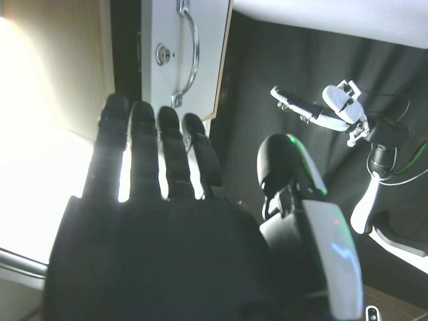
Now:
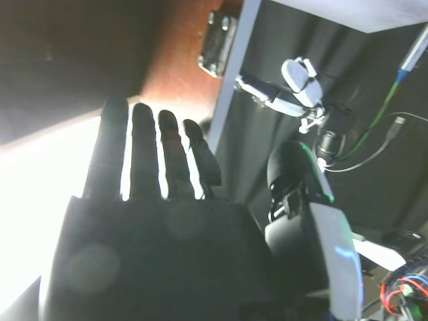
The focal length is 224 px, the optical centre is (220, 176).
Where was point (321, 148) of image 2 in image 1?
[374, 162]
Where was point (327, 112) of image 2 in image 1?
[373, 126]
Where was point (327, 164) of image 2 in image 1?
[381, 178]
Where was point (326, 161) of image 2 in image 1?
[379, 174]
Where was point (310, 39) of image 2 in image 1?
[363, 62]
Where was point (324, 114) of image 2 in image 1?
[369, 128]
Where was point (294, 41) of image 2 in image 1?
[347, 65]
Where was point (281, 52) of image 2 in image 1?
[335, 77]
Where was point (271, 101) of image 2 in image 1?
[316, 117]
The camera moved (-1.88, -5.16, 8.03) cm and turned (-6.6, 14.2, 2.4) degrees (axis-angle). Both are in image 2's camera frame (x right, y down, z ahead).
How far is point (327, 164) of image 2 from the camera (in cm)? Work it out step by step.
Same point in image 1: (381, 178)
Lens distortion: small
With the camera's turn undone = (381, 178) rotated by (6.6, -14.2, -2.4) degrees = (308, 149)
Disparity in x = 308 - 327 = -19 px
Pixels from centre = 308 - 220 = 88 px
Depth = (focal length * move right - pixels from centre * move ahead) / disparity = (224 * (-1.88) - 88 * 8.03) / (-19) = (-421.12 - 706.64) / (-19) = -1127.76 / (-19) = 59.4 cm
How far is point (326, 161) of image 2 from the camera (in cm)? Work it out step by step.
Same point in image 1: (379, 174)
Lens distortion: small
With the camera's turn undone = (379, 174) rotated by (6.6, -14.2, -2.4) degrees = (307, 145)
Disparity in x = 307 - 326 = -19 px
Pixels from centre = 307 - 220 = 87 px
Depth = (focal length * move right - pixels from centre * move ahead) / disparity = (224 * (-1.88) - 87 * 8.03) / (-19) = (-421.12 - 698.61) / (-19) = -1119.73 / (-19) = 58.9 cm
